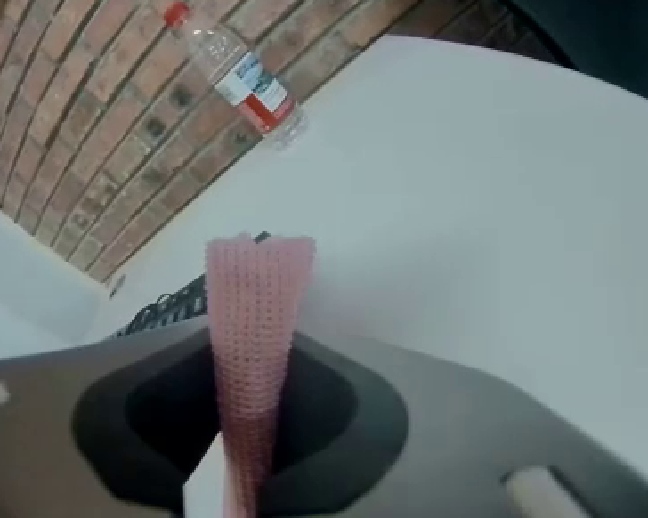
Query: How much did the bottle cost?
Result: Can't tell from the photo.
Query: Does the pink cloth at (x=255, y=328) lie farther from the camera than point (x=54, y=321)? (Y/N)
Result: N.
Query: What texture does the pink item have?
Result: It has a waffle-like texture with rows of small dimples.
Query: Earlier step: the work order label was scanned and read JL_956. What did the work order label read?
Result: The work order label read JL_956.
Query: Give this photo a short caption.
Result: Gripper holding pink fabric by a white table
Query: Please tell me the depth of point (x=25, y=111) as seen from the camera.
Result: Roughly 252 millimetres.
Query: If I drew a straight line from point (x=454, y=287) to point (x=54, y=321), how long would it be?
Result: Roughly 812 millimetres.
